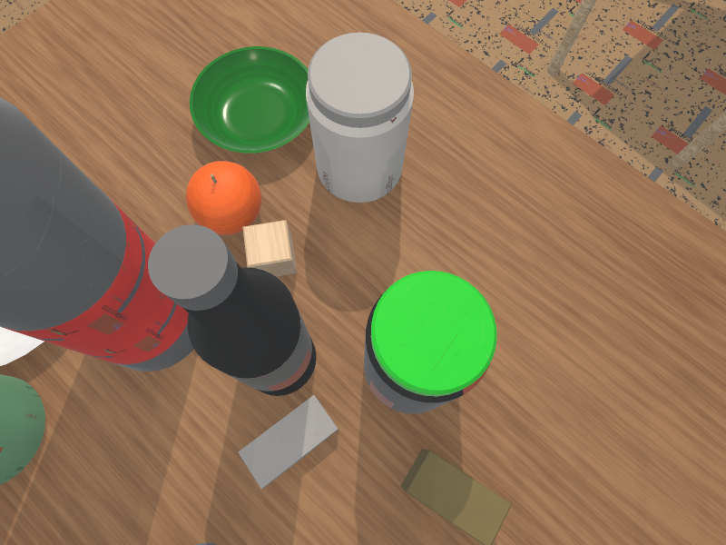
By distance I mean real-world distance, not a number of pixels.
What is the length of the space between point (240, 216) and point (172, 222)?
0.268 feet

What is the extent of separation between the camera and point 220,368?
0.27 metres

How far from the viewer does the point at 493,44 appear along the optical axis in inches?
52.23

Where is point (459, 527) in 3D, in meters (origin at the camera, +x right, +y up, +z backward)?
(0.062, -0.164, -0.325)

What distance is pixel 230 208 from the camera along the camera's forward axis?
1.308ft

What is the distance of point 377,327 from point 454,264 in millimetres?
177

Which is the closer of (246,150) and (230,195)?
(230,195)

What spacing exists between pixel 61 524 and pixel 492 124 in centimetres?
48.8

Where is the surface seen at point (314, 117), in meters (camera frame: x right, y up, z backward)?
(-0.035, 0.110, -0.359)

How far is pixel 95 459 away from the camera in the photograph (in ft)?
1.26

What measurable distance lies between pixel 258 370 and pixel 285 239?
6.09 inches

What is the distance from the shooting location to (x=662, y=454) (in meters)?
0.39

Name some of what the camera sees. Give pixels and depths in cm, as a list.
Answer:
- jar (359,114): 33.6 cm
- cube (269,248): 40.2 cm

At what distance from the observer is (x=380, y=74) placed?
34.6 centimetres

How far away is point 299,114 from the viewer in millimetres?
474

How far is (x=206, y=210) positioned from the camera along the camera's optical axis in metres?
0.40

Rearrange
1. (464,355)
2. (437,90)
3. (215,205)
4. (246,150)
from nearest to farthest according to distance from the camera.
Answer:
(464,355)
(215,205)
(246,150)
(437,90)
